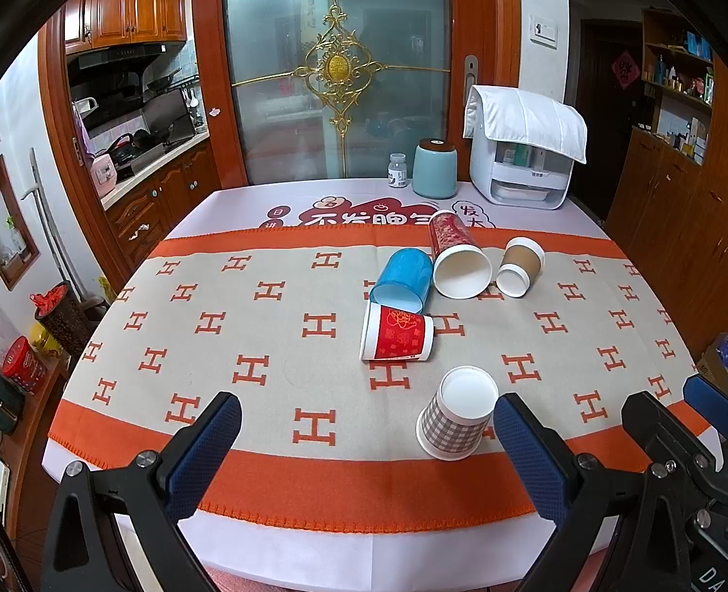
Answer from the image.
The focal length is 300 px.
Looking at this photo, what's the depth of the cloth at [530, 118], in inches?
20.1

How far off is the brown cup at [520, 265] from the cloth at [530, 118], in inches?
15.5

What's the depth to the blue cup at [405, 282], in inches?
14.9

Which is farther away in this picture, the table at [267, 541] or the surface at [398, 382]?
surface at [398, 382]

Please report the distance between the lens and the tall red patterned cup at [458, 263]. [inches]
16.3

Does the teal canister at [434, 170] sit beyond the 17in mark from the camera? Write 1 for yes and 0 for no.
1

